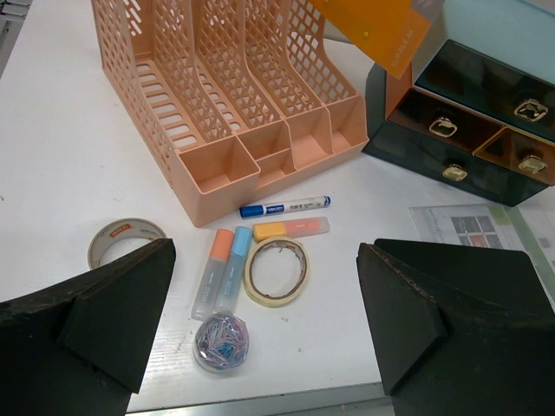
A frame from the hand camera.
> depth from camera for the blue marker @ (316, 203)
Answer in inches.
20.4in, roughly.
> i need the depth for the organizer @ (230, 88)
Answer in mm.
Estimated at 572mm.
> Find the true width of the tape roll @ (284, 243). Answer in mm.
87mm
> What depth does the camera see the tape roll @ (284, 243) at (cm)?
47.2cm or so.
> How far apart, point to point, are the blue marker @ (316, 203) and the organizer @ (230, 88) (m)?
About 0.245m.
